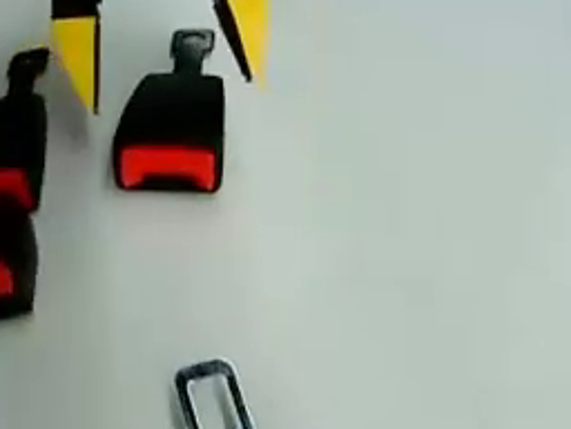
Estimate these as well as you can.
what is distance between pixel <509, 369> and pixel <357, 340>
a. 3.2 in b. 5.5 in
a
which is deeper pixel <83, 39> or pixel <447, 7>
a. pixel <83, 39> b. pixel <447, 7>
b
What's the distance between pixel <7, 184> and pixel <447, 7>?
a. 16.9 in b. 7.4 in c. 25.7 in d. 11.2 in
a
